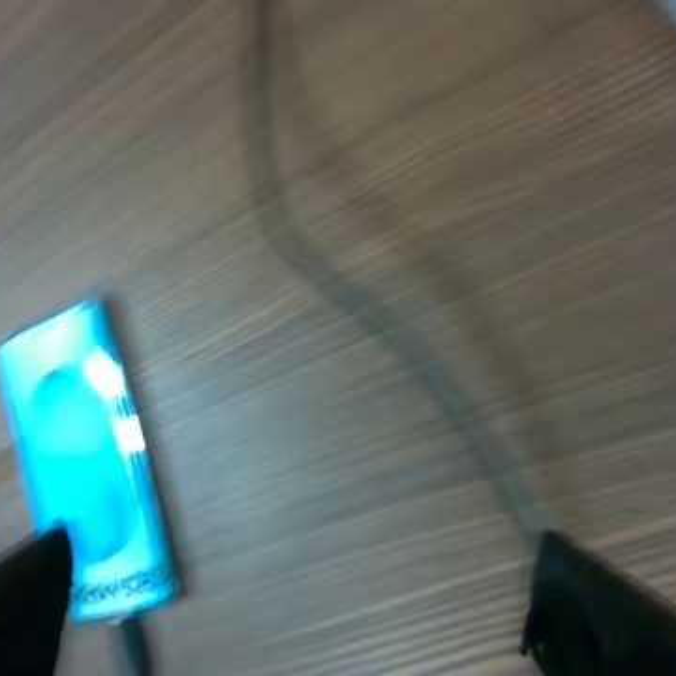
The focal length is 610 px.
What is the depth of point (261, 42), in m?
0.26
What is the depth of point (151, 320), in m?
0.28
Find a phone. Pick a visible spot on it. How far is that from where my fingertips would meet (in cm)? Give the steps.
Where the fingertips would meet: pixel (300, 560), depth ~ 9.5 cm
Phone: pixel (64, 384), depth ~ 29.8 cm
Ahead = object depth - fingertip depth = 29.8 - 9.5 = 20.3 cm
Right of the fingertips ~ -11.6 cm
Down from the fingertips ~ -1.1 cm
Straight-line distance = sqrt(ahead**2 + right**2 + down**2) = sqrt(20.3**2 + (-11.6)**2 + (-1.1)**2) = 23.4 cm
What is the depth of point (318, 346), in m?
0.25
